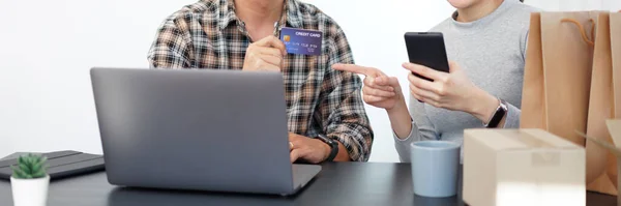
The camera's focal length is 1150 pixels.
Q: Tell me how far into the scene the gray coffee mug sits, measured from the camera. No need to be exact.
A: 7 ft
Q: Is the gray coffee mug more than 0.11 ft wide, edge to edge?
A: Yes
